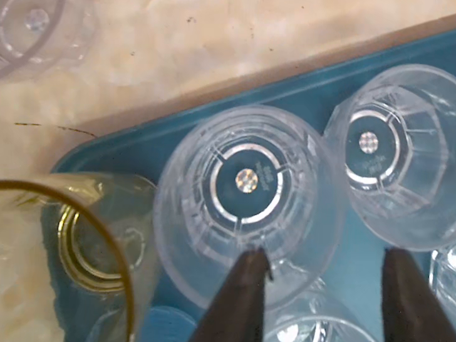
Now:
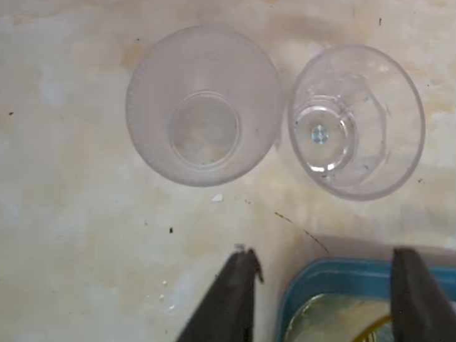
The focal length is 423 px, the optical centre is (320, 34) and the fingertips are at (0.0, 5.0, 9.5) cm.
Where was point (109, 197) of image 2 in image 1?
out of view
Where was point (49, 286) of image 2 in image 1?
out of view
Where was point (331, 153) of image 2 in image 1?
[63, 34]
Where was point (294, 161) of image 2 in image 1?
[20, 62]
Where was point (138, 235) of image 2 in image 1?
out of view
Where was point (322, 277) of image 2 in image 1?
[95, 162]
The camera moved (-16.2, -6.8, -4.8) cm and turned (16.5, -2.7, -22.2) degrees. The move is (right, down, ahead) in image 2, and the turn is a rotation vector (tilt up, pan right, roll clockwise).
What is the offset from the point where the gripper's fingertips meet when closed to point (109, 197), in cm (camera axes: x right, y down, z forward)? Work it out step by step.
Same point in image 1: out of view, so can't triangulate
Depth by eye ~ 27.5 cm
Right of the camera ~ -13.8 cm
Down from the camera ~ 10.0 cm
From the fingertips = (right, down, depth) - fingertips = (-13.8, 10.0, 27.5) - (0.0, 5.0, 9.5) = (-13.8, 5.0, 18.0) cm
Between the fingers? no
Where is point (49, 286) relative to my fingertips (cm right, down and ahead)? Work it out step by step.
Same point in image 1: out of view, so can't triangulate
Depth by eye ~ 25.2 cm
Right of the camera ~ -16.2 cm
Down from the camera ~ 14.1 cm
From the fingertips = (right, down, depth) - fingertips = (-16.2, 14.1, 25.2) - (0.0, 5.0, 9.5) = (-16.2, 9.1, 15.7) cm
Between the fingers? no
